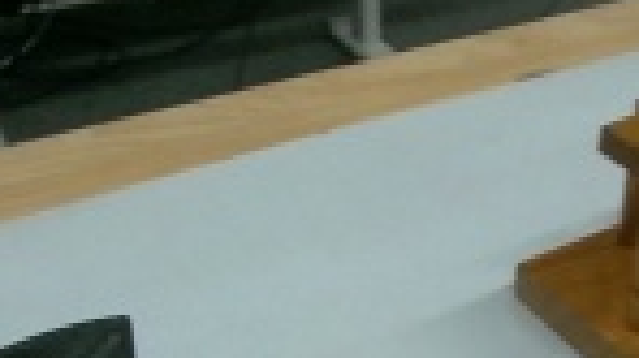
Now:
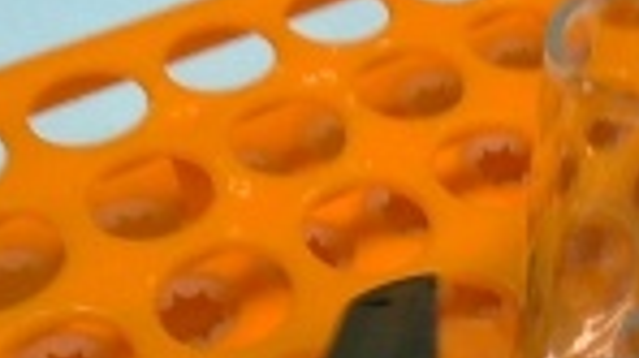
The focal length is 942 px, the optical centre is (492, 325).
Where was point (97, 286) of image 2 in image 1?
out of view
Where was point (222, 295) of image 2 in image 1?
out of view
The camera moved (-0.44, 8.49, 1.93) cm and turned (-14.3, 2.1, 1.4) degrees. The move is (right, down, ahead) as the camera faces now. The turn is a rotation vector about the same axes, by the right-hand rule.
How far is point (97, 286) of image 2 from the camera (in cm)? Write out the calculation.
In image 1: out of view, so can't triangulate
Estimated depth ~ 12.5 cm
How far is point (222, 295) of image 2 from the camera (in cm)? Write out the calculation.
In image 1: out of view, so can't triangulate
Estimated depth ~ 13.1 cm
